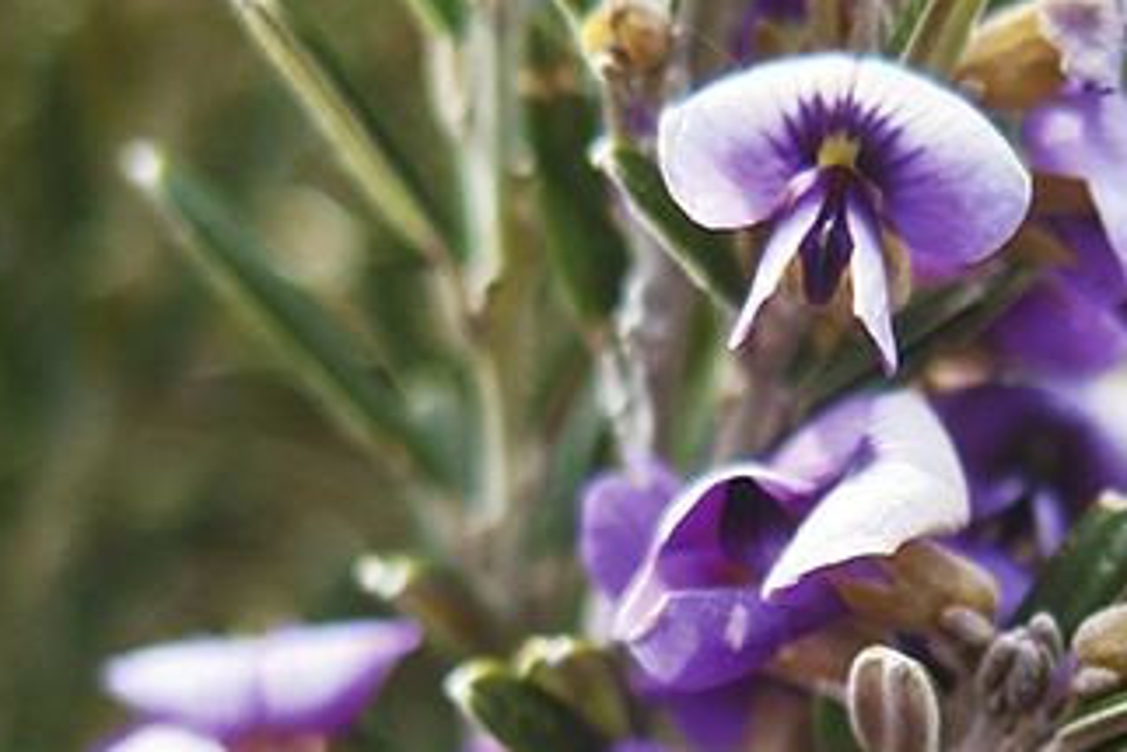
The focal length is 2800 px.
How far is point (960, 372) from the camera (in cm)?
8.8
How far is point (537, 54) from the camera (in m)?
0.090
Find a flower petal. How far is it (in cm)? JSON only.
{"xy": [264, 676], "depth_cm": 9.0}
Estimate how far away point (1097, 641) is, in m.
0.078
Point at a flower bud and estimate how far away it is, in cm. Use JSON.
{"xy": [1058, 40], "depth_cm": 7.9}
